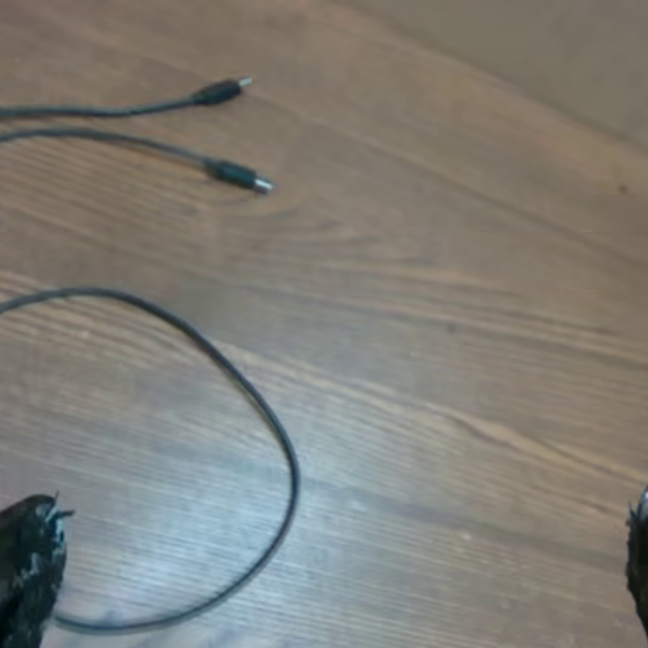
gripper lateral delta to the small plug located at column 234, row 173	Left 0.086 m.
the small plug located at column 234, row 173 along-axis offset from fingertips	0.357 m.
